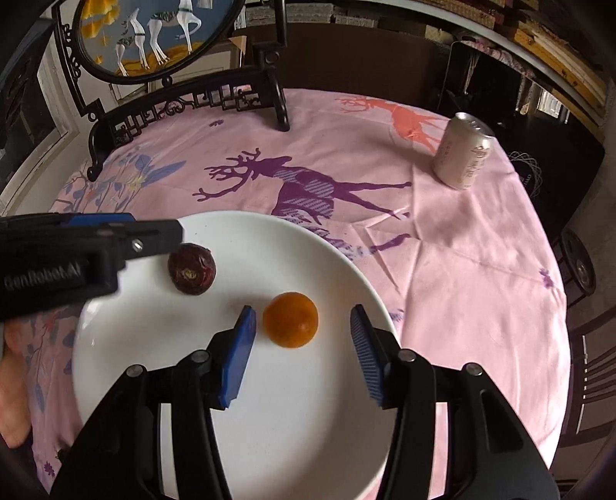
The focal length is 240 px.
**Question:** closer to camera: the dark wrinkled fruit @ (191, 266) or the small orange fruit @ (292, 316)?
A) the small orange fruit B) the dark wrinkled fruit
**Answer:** A) the small orange fruit

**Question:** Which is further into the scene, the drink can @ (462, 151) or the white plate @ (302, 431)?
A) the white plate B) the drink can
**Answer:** B) the drink can

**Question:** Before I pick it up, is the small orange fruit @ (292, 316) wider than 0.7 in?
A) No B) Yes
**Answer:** B) Yes

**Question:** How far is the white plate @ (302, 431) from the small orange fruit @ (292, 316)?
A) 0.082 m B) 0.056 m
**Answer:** A) 0.082 m

